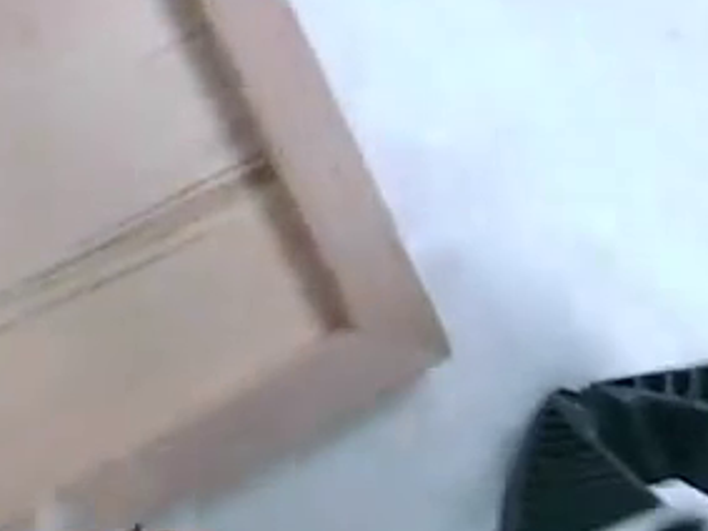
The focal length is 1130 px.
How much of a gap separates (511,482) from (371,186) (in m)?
0.043

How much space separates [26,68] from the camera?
0.484 ft

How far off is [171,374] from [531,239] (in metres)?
0.056

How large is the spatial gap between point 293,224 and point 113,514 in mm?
47

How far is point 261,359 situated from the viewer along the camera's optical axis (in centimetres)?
15.6

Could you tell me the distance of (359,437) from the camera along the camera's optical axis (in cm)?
16.6

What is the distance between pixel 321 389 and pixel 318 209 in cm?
2.4

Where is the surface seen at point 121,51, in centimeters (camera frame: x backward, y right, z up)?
(-15.0, -3.1, 2.8)

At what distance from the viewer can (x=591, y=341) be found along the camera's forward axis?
0.173 meters

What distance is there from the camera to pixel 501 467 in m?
0.171

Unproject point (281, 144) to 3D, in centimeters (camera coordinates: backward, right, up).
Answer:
(-15.0, -1.0, 1.6)

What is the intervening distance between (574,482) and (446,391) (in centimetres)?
3.4

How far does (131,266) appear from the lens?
0.152 metres

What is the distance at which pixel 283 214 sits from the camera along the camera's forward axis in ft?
0.510

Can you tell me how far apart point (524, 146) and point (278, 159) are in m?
0.039

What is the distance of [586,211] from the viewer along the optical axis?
171 millimetres

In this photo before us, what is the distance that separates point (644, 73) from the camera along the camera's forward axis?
0.564 ft

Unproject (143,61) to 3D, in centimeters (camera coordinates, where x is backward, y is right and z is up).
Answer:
(-15.1, -2.8, 2.7)
